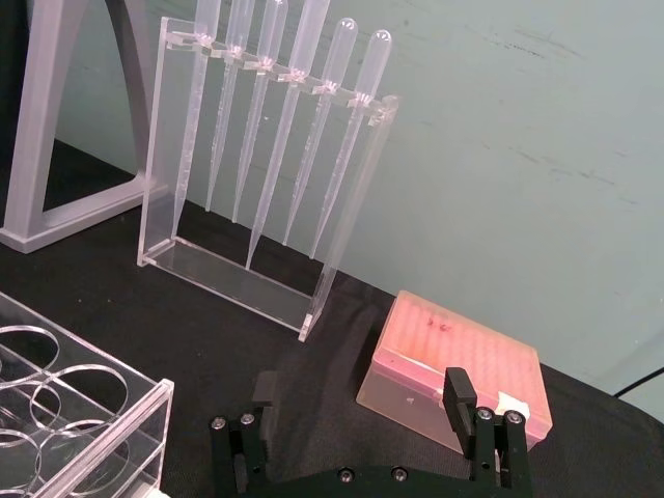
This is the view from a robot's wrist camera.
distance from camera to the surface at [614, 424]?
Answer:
about 311 millimeters
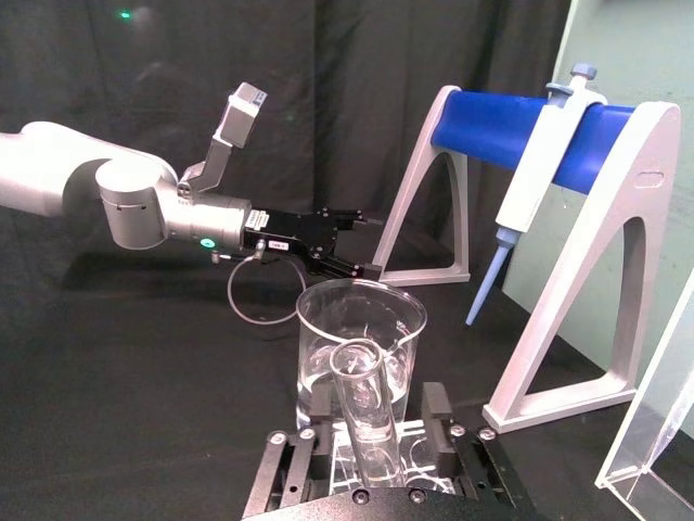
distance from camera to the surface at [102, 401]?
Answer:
about 369 millimeters
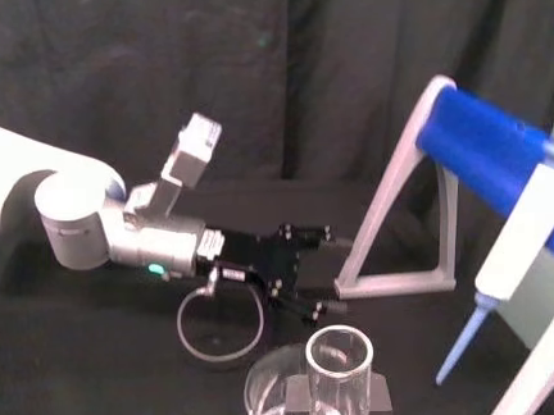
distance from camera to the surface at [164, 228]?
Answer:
about 477 millimeters
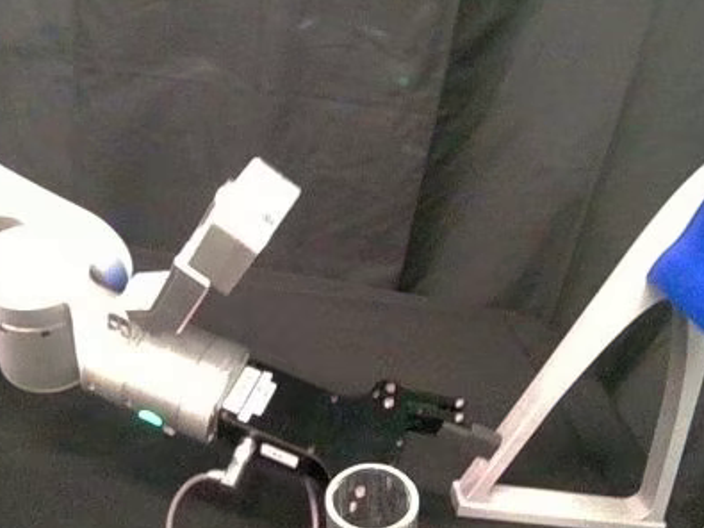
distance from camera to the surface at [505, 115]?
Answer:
about 764 millimeters
